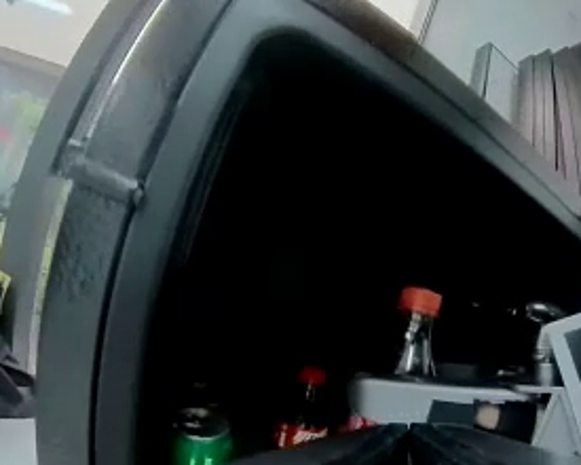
(1) What's the distance to the surface at x=125, y=282 from the camera position? In centimetres, please.
Solution: 9.7
(2) How distant is the fridge seen at x=123, y=288 from the green can seen at x=201, y=440? In centimetres, please.
Solution: 19.5
(3) Depth reading at the fridge seen at x=123, y=288? In centimetres, please.
Solution: 9.7
